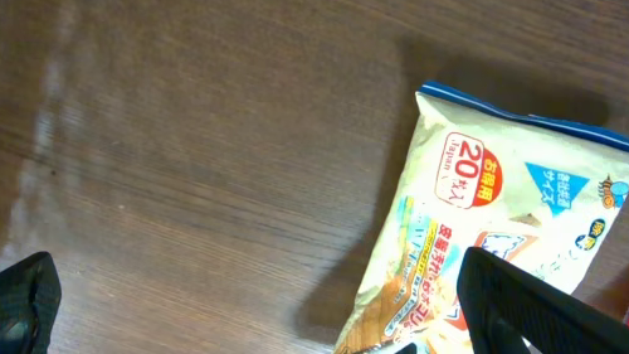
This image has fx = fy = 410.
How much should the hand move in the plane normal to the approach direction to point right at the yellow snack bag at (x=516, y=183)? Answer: 13.5 cm to the right, 4.8 cm down
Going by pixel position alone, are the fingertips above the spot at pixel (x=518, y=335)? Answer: Yes
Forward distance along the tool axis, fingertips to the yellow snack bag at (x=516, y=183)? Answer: About 10.9 cm
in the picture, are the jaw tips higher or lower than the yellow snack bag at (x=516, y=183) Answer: Lower
